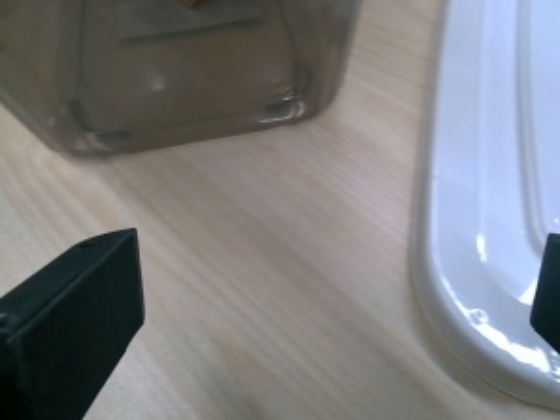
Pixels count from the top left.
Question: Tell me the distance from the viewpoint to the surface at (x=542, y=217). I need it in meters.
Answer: ~0.140 m.

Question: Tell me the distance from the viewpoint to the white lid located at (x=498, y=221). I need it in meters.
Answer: ~0.140 m.

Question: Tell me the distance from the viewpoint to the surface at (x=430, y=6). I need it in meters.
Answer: ~0.211 m.

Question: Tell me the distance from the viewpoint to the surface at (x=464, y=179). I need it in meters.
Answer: ~0.144 m.

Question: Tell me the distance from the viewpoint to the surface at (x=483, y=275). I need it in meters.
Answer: ~0.127 m.

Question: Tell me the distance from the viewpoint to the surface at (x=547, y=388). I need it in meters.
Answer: ~0.112 m.

